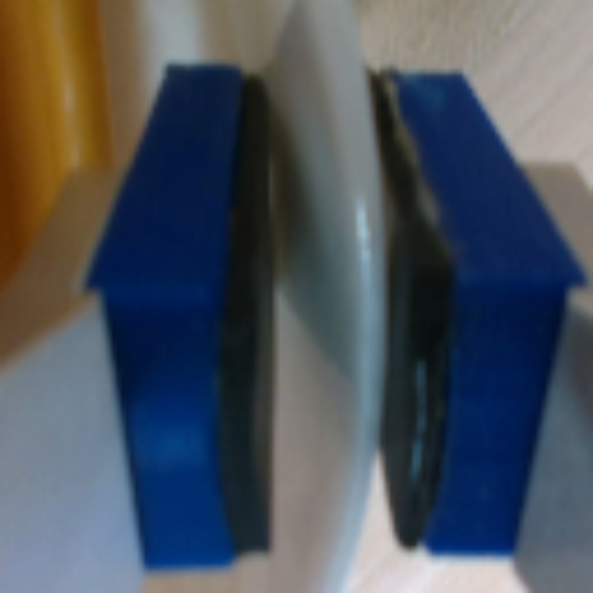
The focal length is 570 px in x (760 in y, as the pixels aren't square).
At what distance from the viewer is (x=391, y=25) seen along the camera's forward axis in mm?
98

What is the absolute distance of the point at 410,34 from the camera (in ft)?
0.326

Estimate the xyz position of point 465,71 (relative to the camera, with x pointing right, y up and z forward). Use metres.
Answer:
(0.031, 0.030, 0.105)

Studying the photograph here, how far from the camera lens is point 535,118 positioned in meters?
0.111

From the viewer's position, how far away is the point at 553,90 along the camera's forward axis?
0.360 ft

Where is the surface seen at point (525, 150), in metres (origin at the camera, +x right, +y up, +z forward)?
(0.045, 0.021, 0.114)

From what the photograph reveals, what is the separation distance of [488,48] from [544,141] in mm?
20

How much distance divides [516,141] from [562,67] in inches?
0.49

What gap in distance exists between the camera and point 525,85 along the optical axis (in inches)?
4.25

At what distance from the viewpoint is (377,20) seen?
0.097 meters

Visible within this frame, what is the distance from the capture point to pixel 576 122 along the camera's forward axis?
0.372 ft

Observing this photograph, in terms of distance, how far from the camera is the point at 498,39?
10.3 centimetres

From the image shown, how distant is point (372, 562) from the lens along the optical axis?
0.504ft

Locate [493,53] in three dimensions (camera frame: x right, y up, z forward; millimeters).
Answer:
(35, 33, 104)
